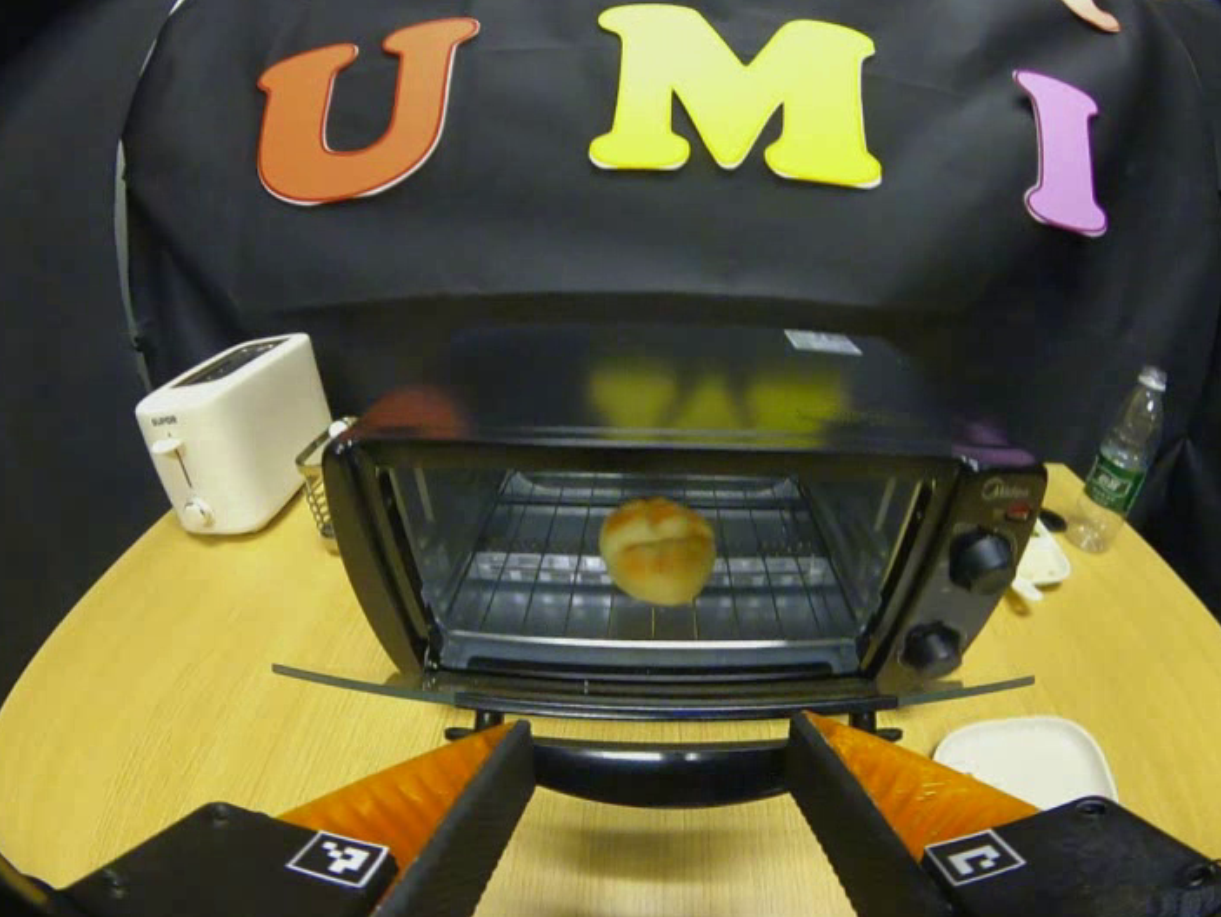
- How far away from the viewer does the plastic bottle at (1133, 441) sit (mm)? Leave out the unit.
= 364
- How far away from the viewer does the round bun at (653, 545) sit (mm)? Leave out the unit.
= 295
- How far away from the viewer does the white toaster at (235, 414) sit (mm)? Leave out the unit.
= 355
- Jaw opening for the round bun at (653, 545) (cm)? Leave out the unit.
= 6.4
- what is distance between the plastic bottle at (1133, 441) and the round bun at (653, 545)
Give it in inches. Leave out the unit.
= 17.2
